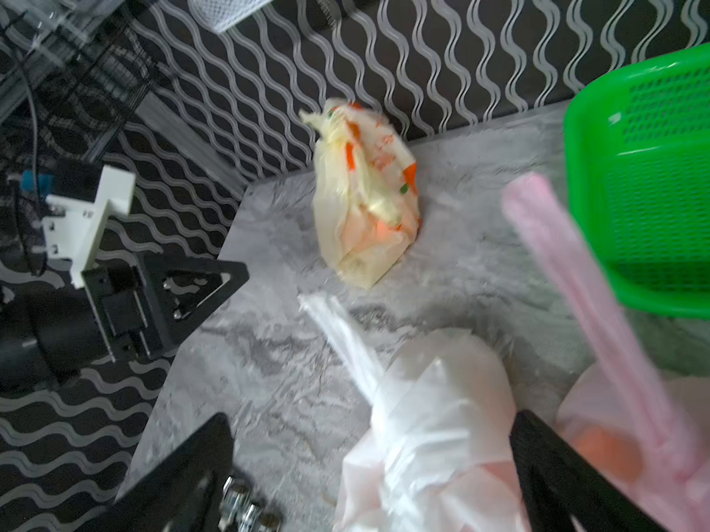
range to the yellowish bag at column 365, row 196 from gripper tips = 32.8 centimetres
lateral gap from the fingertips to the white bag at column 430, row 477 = 3.7 centimetres right
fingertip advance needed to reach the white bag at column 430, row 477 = 5.8 centimetres
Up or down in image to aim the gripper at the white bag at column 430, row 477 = down
